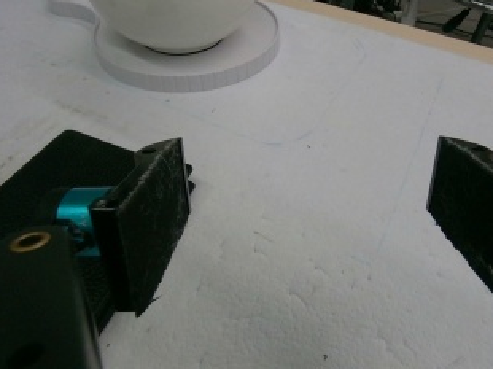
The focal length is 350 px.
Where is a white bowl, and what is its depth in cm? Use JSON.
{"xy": [177, 19], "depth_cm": 24.0}
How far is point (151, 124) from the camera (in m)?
0.249
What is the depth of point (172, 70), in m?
0.272
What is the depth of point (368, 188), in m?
0.217
